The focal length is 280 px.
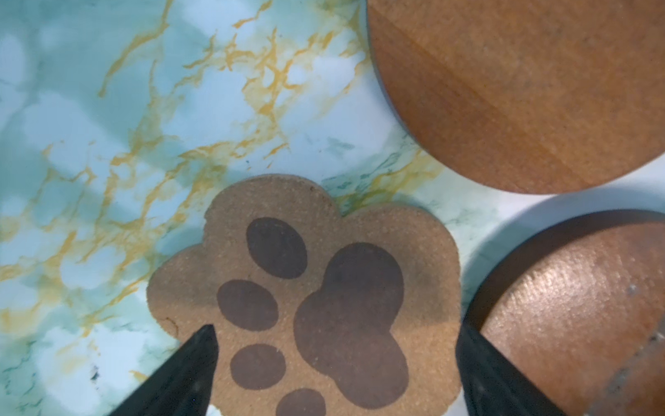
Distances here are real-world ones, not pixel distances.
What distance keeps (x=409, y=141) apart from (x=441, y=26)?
3.4 centimetres

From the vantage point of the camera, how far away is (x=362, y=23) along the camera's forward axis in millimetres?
86

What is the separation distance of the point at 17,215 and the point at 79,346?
0.059 metres

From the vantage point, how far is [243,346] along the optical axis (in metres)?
0.118

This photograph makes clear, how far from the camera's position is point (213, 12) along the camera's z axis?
0.288 ft

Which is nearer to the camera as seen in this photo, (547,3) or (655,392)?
(547,3)

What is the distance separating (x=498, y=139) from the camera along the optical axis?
0.084 metres

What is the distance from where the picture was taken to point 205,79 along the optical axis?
0.310 ft

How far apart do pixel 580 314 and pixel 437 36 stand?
0.328 feet

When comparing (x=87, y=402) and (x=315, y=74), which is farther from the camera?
(x=87, y=402)

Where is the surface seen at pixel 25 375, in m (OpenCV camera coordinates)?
(-0.142, 0.071, 0.139)

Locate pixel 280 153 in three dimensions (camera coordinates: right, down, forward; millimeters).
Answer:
(-19, -19, 101)

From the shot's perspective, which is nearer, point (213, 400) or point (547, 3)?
point (547, 3)

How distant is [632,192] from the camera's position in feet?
0.319

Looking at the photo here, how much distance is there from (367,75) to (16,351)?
0.625 ft

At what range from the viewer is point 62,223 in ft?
0.376

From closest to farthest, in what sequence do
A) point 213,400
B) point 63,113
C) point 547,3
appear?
point 547,3 → point 63,113 → point 213,400

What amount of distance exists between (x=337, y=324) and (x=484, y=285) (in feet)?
0.188

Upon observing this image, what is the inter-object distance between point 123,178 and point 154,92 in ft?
0.112

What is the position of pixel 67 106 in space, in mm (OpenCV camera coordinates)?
(-97, -35, 100)

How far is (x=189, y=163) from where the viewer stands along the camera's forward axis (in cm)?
10.4

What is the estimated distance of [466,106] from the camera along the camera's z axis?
0.082 metres

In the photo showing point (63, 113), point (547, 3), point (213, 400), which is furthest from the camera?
point (213, 400)
